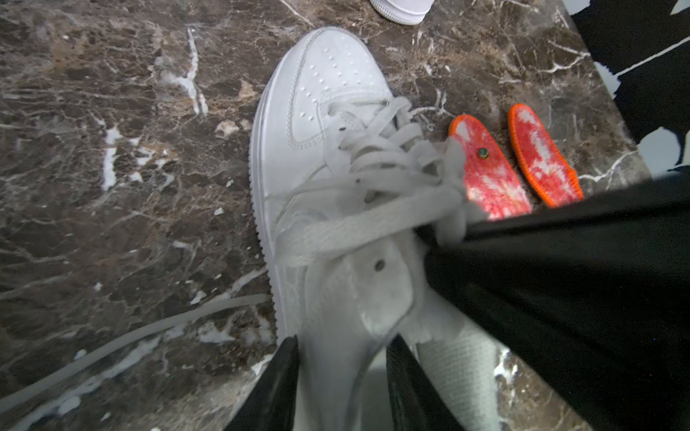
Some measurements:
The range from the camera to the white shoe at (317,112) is 14 centimetres.
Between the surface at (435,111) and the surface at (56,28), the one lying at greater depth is the surface at (435,111).
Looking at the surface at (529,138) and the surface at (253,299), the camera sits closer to the surface at (253,299).
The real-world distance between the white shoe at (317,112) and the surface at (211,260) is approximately 11 centimetres.
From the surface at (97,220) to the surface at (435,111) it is 29 centimetres.
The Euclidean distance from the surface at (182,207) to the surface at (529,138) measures 37 centimetres.
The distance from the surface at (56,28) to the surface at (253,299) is 21 centimetres.
